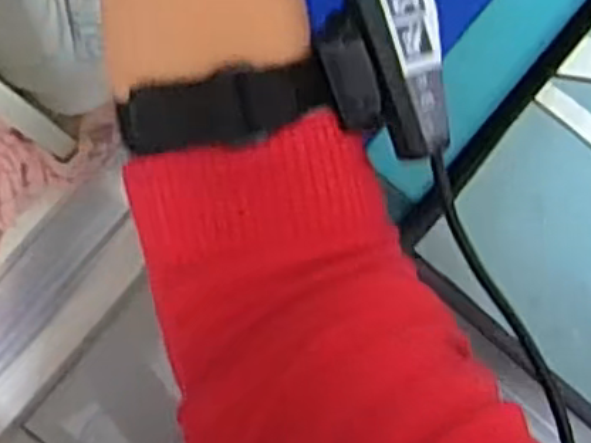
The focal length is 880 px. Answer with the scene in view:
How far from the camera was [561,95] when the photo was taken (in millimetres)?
372

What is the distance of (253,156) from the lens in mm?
295

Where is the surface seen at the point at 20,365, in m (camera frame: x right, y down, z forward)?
(-0.220, 0.116, 0.720)

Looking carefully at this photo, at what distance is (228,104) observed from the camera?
29.3cm

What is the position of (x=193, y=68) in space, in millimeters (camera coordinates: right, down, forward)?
(-34, -51, 297)

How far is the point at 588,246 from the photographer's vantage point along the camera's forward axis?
0.37m

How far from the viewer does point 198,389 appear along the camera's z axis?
0.30m

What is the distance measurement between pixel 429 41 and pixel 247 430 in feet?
0.48

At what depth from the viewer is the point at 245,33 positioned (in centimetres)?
29.6

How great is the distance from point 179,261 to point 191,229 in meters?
0.01

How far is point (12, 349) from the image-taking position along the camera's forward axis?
0.72m

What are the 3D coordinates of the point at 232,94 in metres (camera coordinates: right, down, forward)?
(-0.021, -0.042, 0.292)

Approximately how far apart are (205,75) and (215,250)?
0.194 feet

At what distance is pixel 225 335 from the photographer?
0.30 metres

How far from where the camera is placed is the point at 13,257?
0.72 meters

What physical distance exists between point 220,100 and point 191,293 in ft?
0.22

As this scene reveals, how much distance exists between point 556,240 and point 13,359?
1.626ft

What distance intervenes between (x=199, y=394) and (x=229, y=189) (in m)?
0.07
